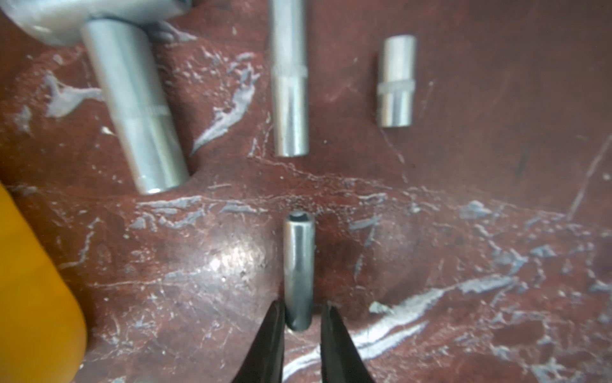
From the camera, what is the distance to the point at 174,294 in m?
0.103

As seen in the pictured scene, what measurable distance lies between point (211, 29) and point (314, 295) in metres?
0.106

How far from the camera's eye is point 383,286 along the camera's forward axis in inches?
3.72

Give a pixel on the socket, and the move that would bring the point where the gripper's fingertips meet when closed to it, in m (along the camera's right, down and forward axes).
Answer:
(299,265), offset (-0.001, -0.022, -0.009)

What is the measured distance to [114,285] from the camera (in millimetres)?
104

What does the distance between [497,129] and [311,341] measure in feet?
0.373

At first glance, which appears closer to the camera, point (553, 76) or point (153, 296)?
point (553, 76)

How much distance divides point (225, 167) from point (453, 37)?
9.0 centimetres

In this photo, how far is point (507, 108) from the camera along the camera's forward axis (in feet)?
0.243

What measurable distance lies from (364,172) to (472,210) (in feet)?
0.147

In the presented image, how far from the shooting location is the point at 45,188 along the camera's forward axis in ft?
0.305

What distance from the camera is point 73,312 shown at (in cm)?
10.3

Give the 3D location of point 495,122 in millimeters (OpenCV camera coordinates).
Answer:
(68, -21, 75)

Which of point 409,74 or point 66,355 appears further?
point 66,355

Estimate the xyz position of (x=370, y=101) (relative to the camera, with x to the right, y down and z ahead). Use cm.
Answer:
(2.5, -2.9, 7.6)

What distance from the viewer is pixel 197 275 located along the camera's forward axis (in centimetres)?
9.9

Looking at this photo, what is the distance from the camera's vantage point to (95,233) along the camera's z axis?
97 mm
